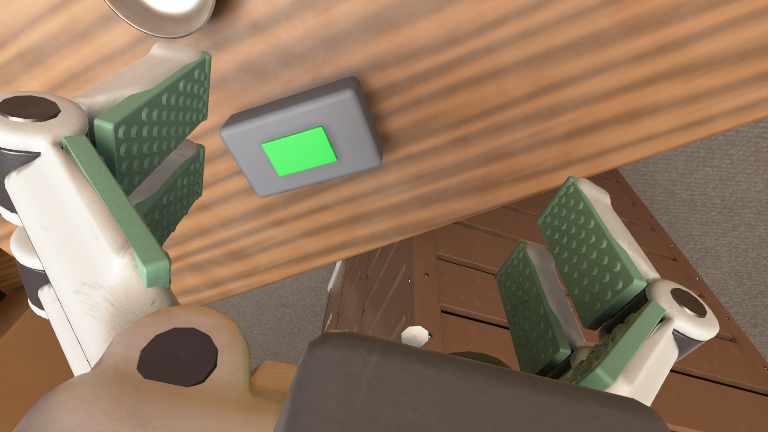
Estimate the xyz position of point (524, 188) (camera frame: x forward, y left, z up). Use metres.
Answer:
(0.323, -0.112, 0.022)

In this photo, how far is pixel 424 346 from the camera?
0.370m

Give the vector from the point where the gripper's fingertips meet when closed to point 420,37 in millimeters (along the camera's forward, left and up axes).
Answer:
(120, -25, 102)

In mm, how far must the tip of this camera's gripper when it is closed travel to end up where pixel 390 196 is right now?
198

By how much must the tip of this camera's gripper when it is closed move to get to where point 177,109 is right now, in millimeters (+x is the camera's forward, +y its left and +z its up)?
(-35, 49, 16)

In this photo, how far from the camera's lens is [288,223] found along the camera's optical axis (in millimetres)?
356

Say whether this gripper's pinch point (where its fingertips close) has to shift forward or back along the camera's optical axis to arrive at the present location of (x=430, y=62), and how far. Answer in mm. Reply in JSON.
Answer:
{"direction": "forward", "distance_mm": 129}

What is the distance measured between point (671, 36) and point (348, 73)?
203 millimetres

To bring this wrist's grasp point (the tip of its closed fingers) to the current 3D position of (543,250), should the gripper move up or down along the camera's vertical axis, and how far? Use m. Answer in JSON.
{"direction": "down", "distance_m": 0.023}

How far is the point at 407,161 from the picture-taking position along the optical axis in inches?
12.28

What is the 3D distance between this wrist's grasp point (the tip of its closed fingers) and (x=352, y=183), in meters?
0.193

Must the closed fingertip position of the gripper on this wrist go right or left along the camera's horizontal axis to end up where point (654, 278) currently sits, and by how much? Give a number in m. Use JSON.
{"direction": "right", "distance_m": 0.069}

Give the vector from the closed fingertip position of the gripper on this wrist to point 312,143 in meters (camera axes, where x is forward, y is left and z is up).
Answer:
(0.133, 0.046, 0.037)

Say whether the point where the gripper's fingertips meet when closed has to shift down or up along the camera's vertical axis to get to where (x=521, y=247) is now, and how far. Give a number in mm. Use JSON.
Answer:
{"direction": "down", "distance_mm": 22}

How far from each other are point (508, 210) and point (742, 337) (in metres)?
0.356

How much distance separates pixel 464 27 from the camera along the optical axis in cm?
25.1

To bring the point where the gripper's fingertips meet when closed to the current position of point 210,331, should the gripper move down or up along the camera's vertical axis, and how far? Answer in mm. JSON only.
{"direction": "down", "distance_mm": 25}

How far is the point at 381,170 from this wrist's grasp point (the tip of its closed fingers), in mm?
184

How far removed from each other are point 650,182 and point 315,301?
48.65 inches

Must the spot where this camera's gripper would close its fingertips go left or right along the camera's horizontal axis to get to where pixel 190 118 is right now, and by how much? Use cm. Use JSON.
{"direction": "left", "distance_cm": 5.0}
